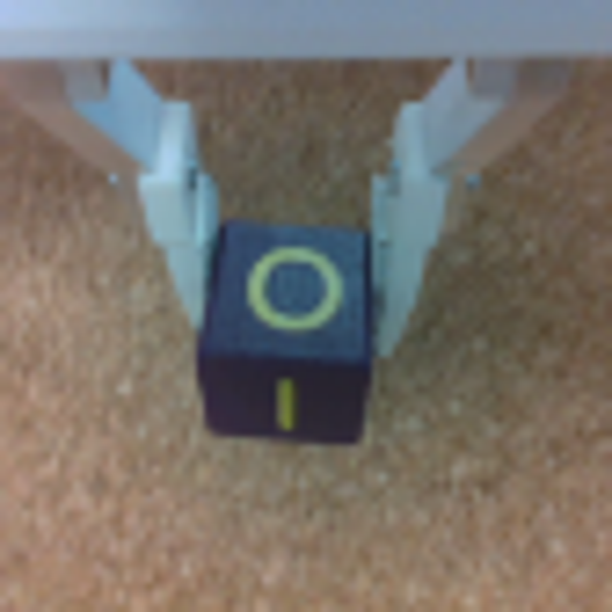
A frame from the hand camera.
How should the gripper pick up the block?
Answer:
Close the two fingers evenly on its opposite sides, then lift it straight up.
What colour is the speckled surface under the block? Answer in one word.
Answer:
Brown
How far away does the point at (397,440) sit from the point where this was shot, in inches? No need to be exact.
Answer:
9 inches
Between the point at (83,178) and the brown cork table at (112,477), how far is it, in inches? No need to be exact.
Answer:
4 inches
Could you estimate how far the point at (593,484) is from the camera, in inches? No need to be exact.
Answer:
9 inches
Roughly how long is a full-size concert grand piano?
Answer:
About 2.7 metres
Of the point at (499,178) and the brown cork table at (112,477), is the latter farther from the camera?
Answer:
No
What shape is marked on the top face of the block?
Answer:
A ring
